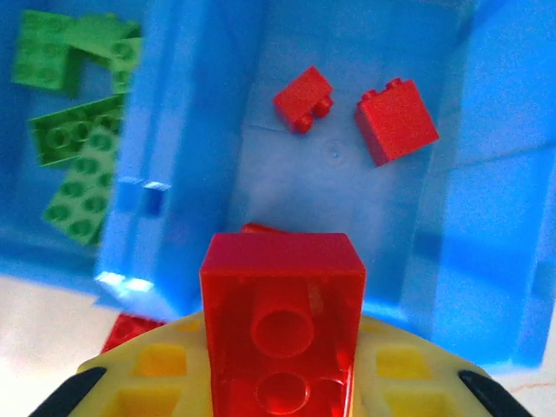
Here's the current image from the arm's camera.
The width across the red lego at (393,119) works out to 3.8 centimeters.
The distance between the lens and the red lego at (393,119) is 19.7 centimeters.
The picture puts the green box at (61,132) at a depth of 21.7 centimeters.
